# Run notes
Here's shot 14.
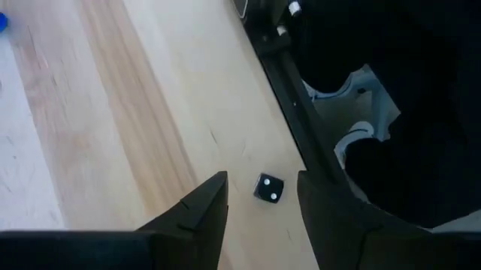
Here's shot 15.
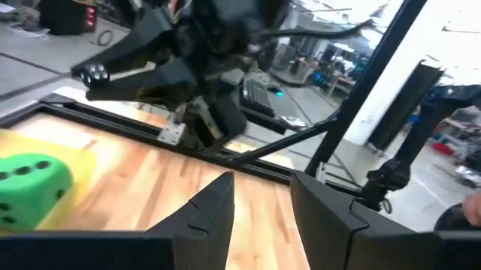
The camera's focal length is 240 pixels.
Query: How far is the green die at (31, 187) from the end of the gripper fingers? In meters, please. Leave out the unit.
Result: 0.343
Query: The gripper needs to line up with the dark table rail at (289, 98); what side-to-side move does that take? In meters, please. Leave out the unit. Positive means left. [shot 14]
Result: -0.018
